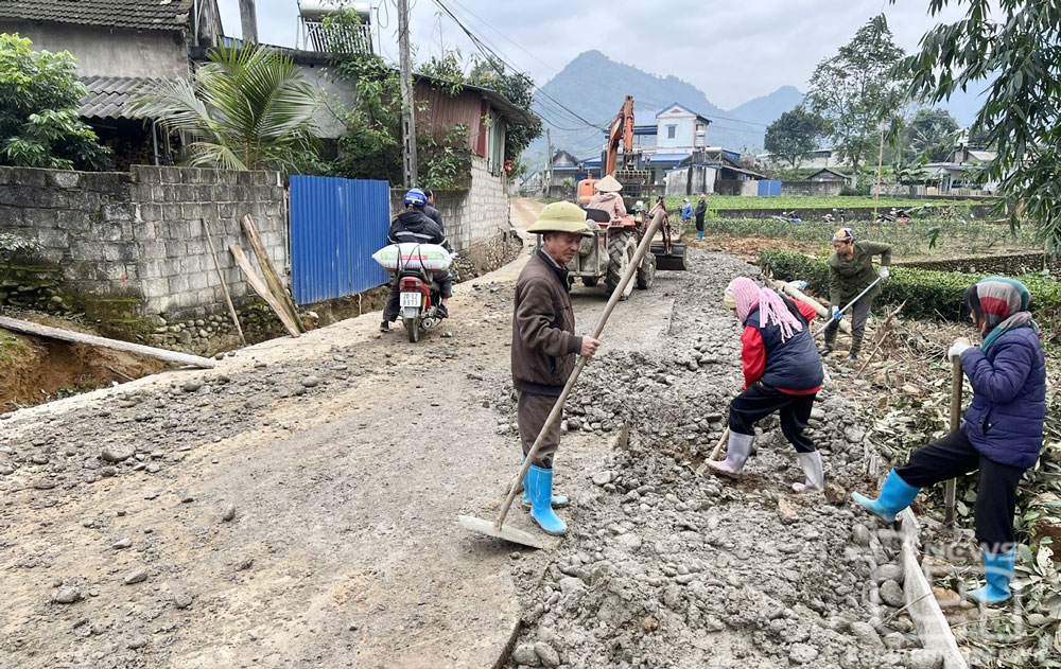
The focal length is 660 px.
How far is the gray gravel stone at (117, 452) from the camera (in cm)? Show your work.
Edge pixels: (100, 453), (134, 453)
True size ≈ 22.8 cm
Size in pixels = 134 - 100 = 34 px
Depth = focal length · true size / size in pixels = 660 · 22.8 / 34 = 442.6 cm
